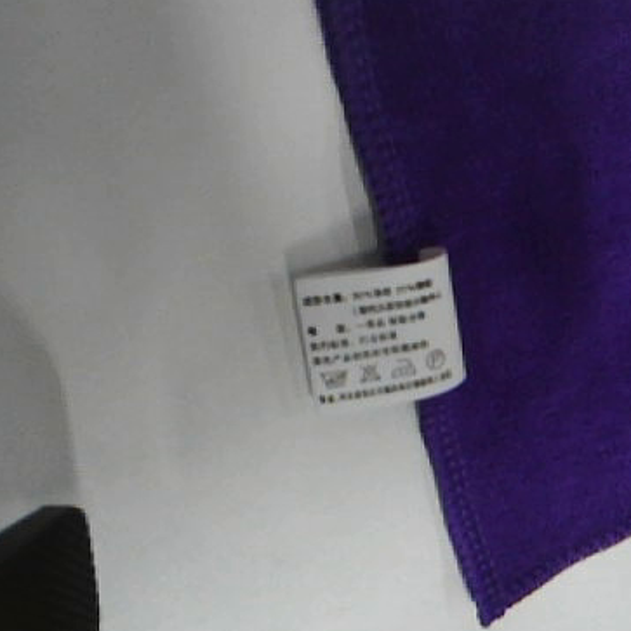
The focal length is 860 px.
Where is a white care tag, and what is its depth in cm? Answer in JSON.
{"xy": [378, 327], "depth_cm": 14.8}
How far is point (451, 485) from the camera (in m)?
0.166
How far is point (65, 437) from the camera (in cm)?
13.4
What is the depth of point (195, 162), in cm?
13.3
